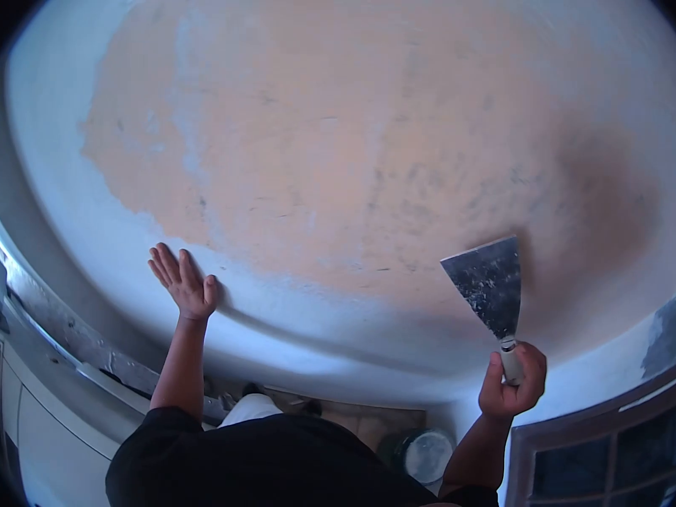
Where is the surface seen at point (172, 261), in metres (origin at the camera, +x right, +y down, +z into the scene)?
(-0.253, 0.009, 0.339)

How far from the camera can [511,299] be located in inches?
8.08

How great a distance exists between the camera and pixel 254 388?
1169 mm

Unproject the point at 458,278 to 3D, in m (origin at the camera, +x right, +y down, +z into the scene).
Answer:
(0.111, 0.023, 0.223)

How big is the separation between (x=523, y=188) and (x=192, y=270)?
434 millimetres

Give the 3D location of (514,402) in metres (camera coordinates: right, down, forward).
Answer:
(0.204, 0.172, 0.213)

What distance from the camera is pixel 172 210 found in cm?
26.6

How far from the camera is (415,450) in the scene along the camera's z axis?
863 mm

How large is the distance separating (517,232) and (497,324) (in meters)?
0.098

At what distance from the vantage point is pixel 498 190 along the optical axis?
19.5cm

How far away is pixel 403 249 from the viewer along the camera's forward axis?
27.4cm

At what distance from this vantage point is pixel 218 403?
1.281 meters

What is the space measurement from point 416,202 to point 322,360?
21.37 inches

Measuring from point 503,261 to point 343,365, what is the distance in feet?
1.841

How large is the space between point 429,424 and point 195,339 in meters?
1.398

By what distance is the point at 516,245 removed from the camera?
0.183m

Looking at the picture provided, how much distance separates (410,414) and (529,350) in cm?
137.2

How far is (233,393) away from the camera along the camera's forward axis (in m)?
1.286
